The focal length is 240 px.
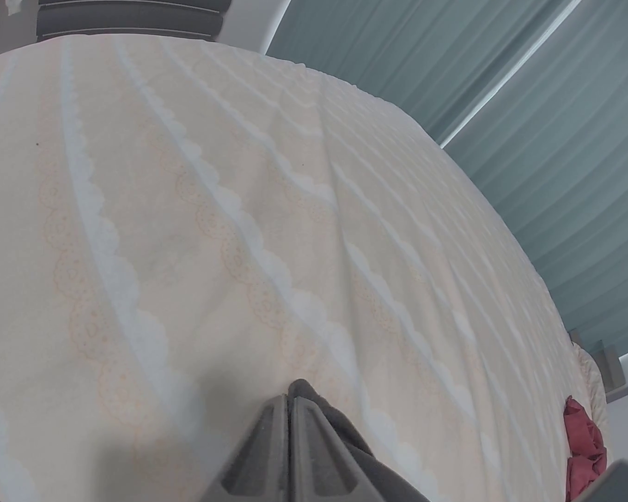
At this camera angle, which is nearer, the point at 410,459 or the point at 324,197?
the point at 410,459

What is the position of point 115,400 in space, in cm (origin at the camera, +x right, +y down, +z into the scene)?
(-7.3, 5.4, 6.0)

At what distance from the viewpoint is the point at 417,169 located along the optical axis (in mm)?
468

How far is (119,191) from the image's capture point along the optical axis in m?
0.11

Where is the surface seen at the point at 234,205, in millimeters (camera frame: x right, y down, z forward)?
(-51, -30, 149)

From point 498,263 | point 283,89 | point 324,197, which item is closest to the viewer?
point 324,197

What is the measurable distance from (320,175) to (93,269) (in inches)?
7.55

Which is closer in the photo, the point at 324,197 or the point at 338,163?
the point at 324,197

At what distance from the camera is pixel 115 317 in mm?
77

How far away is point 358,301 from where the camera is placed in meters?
0.16

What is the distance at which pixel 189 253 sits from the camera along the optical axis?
11.4 centimetres

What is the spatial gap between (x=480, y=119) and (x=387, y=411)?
1555 millimetres

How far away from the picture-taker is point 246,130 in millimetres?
217

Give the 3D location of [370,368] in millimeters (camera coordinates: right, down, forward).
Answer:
(35, 69, 132)

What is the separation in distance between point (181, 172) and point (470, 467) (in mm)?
307

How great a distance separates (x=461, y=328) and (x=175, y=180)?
0.28 meters

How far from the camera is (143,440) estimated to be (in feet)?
0.19

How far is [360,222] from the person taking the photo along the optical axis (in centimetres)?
21.8

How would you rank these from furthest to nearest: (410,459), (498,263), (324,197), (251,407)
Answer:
1. (498,263)
2. (324,197)
3. (410,459)
4. (251,407)

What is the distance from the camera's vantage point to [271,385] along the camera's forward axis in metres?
0.10

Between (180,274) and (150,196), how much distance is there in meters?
0.06

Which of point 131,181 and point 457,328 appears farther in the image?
point 457,328

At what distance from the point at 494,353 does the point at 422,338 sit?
15.4cm
